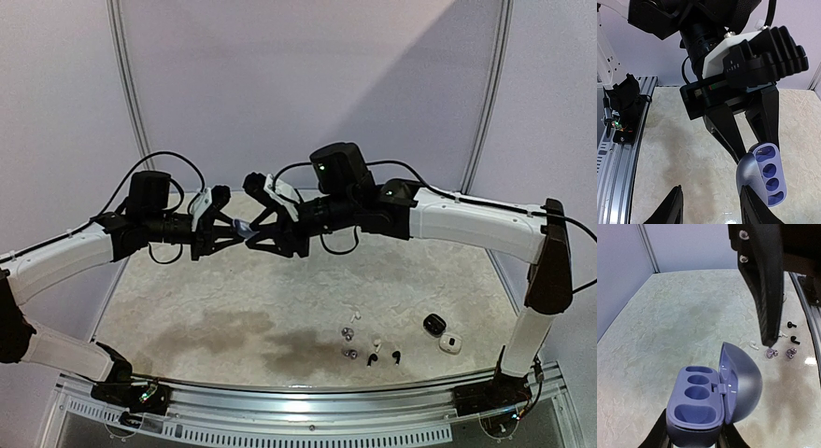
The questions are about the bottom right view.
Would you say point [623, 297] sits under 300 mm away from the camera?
nope
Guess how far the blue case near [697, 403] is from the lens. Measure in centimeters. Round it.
7 cm
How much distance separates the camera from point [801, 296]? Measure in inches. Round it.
21 in
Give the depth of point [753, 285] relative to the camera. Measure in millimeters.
93 mm
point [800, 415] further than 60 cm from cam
nope
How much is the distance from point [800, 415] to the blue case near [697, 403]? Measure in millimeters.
313 mm
